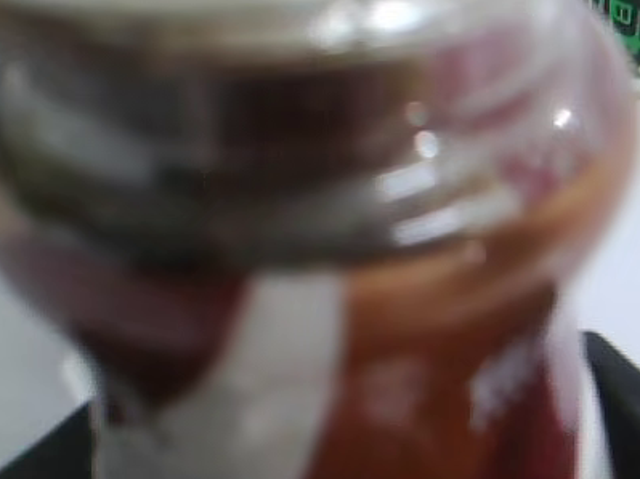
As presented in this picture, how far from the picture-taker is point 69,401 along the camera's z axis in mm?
221

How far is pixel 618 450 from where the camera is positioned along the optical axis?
0.09m

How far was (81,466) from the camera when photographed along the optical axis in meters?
0.09

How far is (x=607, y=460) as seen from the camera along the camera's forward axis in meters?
0.10

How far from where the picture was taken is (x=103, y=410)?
101 mm

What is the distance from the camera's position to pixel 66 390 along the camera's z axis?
22.0 centimetres

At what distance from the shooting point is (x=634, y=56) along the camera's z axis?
0.938 feet
